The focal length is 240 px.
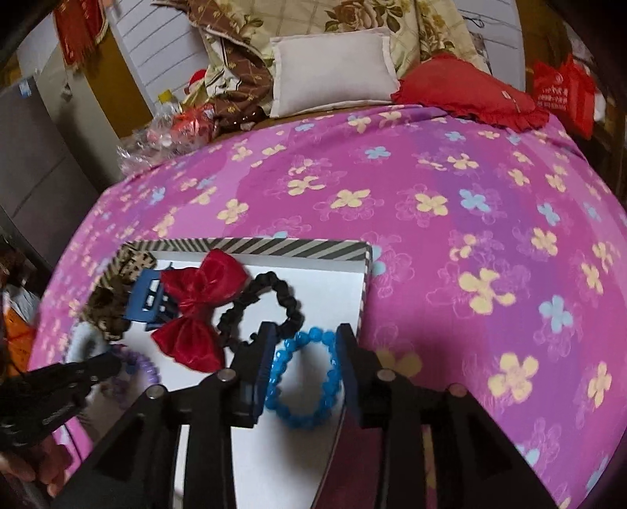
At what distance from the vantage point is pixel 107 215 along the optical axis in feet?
1.650

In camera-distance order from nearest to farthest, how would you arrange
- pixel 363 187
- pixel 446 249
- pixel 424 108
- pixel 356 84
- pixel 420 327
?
pixel 420 327 < pixel 446 249 < pixel 363 187 < pixel 424 108 < pixel 356 84

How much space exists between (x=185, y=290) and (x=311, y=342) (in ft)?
0.393

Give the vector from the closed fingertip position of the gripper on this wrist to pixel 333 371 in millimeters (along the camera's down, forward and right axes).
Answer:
(29, 12, 18)

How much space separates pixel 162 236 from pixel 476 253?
38.4cm

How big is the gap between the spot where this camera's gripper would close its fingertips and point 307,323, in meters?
0.043

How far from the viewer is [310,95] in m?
0.576

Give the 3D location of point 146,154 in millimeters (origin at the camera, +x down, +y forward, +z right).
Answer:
(-415, 671, -572)

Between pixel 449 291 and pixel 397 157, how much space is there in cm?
20.9

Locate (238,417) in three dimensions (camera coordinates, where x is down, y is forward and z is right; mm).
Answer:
(46, 62, -20)

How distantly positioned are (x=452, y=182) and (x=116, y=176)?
184.0 centimetres

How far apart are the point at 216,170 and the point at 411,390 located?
458 millimetres

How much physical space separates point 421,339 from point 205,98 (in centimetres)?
101.8

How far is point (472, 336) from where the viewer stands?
130 millimetres

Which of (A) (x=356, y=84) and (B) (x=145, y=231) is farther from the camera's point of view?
(A) (x=356, y=84)

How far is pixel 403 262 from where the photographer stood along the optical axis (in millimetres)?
183

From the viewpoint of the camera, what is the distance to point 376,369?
0.254ft

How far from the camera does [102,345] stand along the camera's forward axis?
0.658 feet

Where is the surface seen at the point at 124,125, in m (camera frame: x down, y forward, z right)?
(-0.795, 0.875, -0.988)

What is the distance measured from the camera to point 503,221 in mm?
175

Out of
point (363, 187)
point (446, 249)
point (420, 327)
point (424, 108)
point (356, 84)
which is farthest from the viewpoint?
point (356, 84)

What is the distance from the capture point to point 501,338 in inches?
4.73

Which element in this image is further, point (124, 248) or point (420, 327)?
point (124, 248)

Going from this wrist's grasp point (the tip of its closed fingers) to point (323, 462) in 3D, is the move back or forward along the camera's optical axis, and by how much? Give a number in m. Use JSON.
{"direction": "back", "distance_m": 0.021}

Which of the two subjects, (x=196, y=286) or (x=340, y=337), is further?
(x=196, y=286)

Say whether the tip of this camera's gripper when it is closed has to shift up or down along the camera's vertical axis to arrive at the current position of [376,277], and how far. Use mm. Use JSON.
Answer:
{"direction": "up", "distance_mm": 29}

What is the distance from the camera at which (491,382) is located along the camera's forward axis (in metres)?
0.106
